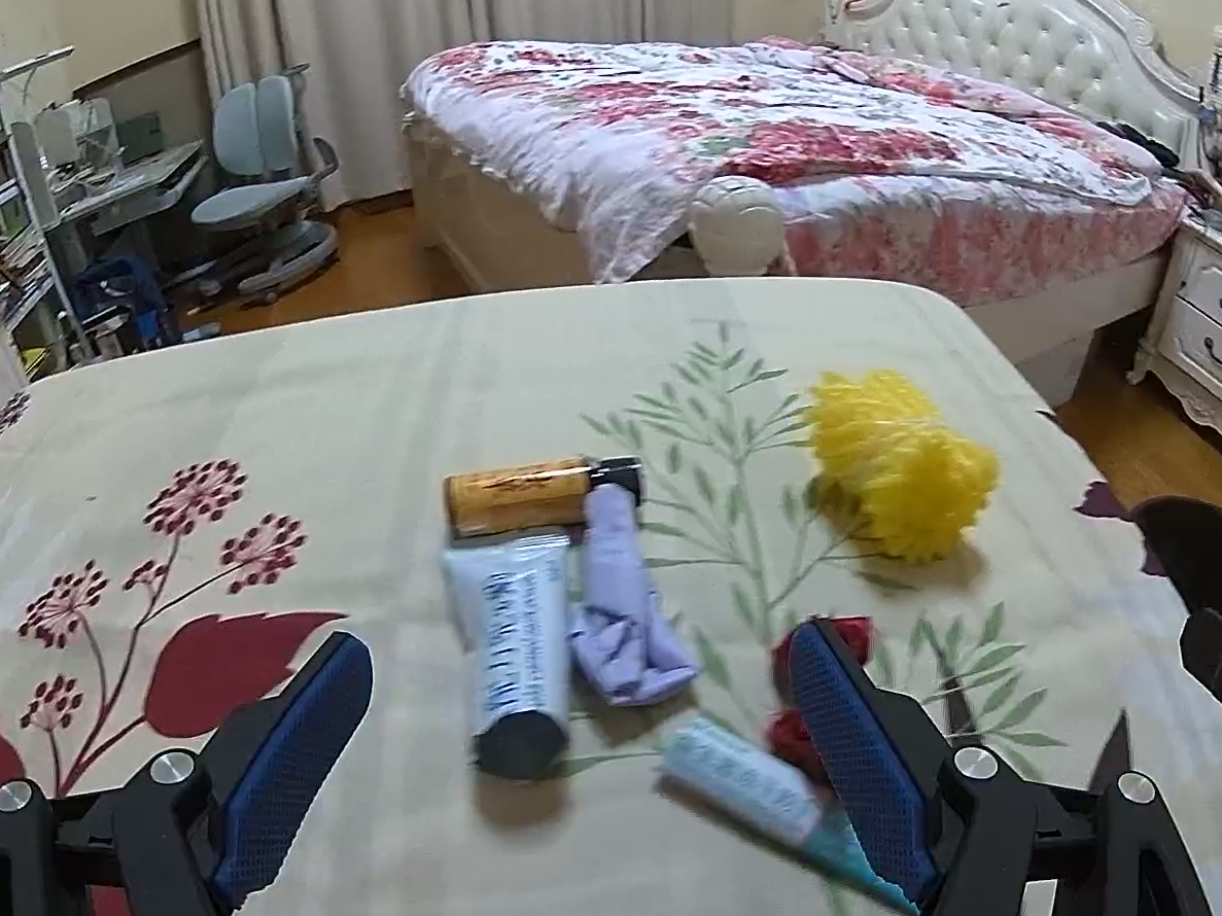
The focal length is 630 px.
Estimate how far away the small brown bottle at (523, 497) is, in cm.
22.3
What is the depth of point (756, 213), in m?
0.53
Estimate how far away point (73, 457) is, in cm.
30.3
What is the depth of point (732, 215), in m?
0.53
